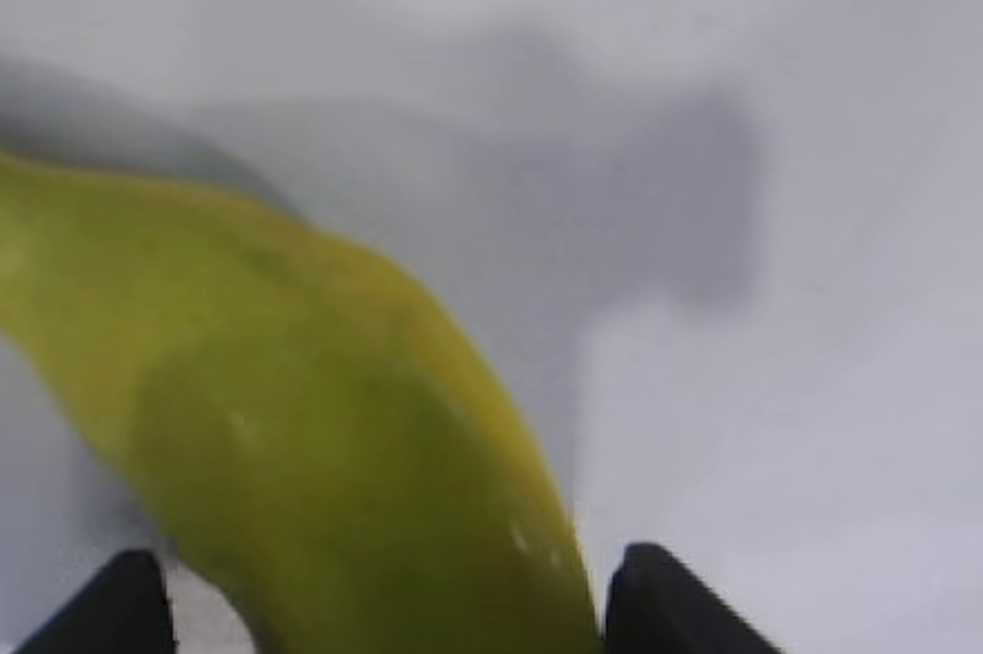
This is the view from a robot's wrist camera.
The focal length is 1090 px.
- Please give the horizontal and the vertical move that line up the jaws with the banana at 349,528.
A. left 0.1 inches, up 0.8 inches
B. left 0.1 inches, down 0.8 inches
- A. left 0.1 inches, up 0.8 inches
